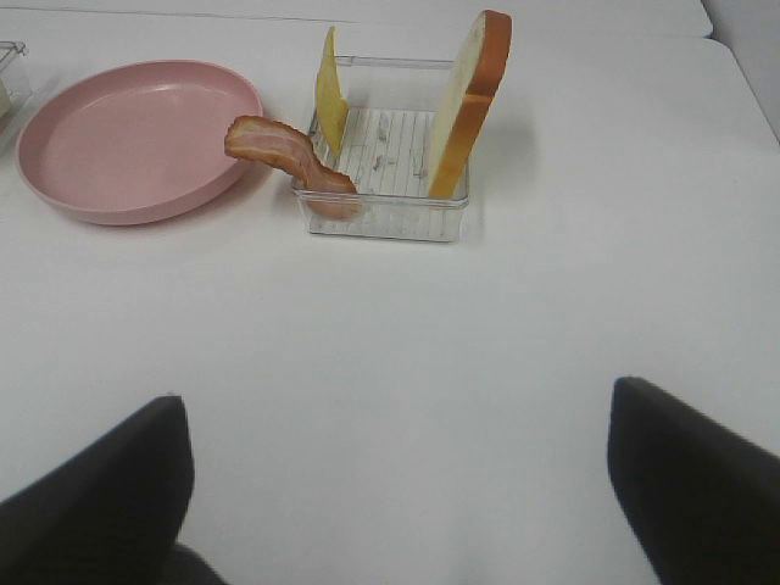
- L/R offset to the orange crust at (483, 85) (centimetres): right: 6.9
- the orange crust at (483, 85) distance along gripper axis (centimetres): 32.3
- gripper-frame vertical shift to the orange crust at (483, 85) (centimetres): up: 4.2
